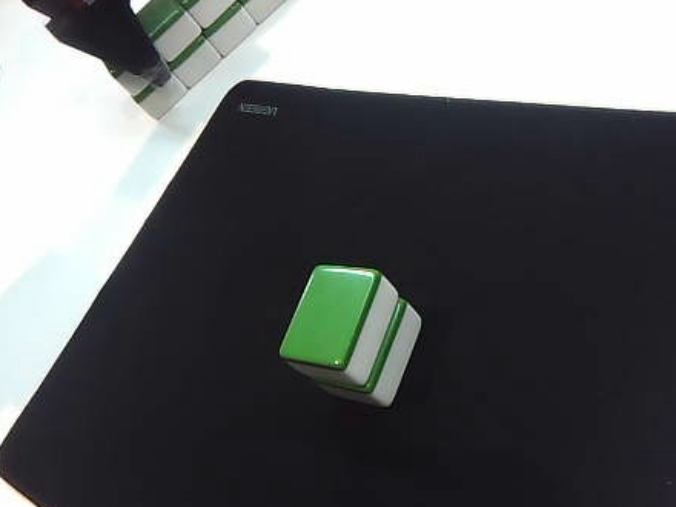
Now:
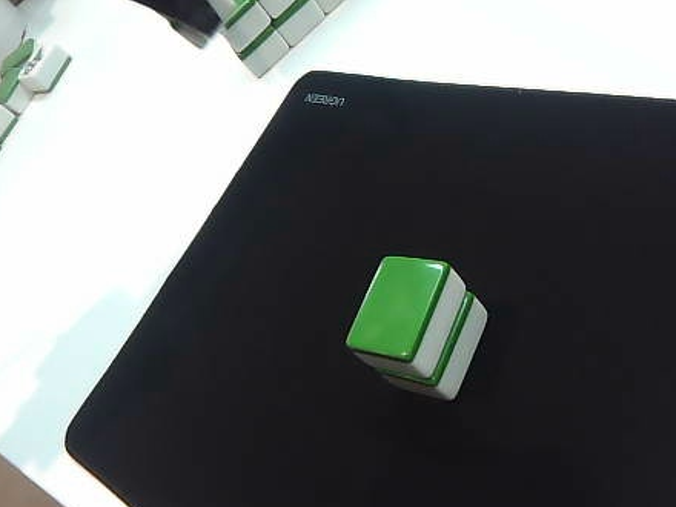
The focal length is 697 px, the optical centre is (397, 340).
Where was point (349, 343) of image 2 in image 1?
[283, 353]
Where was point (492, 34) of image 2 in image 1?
[419, 43]
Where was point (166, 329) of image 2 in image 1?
[102, 346]
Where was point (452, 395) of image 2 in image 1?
[388, 402]
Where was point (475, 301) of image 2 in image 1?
[408, 308]
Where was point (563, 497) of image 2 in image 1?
[497, 498]
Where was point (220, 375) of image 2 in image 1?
[158, 391]
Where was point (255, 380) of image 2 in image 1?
[194, 395]
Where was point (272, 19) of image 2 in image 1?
[202, 28]
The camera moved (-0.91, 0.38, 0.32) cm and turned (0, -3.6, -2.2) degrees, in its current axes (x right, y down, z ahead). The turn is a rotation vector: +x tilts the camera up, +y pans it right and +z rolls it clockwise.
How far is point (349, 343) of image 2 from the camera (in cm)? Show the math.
In image 1: (283, 353)
Lens distortion: small
With the camera's turn undone = (283, 353) rotated by (0, 3.6, 2.2) degrees = (327, 349)
Disparity in x = 327 − 349 = -22 px
Pixels from centre = 327 − 397 = -70 px
Depth = (focal length × move right − pixels from centre × move ahead) / disparity = (697 × (-0.91) − (-70) × 0.32) / (-22) = (-634.27 − (-22.4)) / (-22) = -611.87 / (-22) = 27.8 cm
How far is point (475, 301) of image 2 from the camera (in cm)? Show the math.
In image 1: (408, 308)
Lens distortion: small
With the camera's turn undone = (408, 308) rotated by (0, 3.6, 2.2) degrees = (453, 309)
Disparity in x = 453 − 475 = -22 px
Pixels from centre = 453 − 397 = 56 px
Depth = (focal length × move right − pixels from centre × move ahead) / disparity = (697 × (-0.91) − 56 × 0.32) / (-22) = (-634.27 − 17.92) / (-22) = -652.19 / (-22) = 29.6 cm
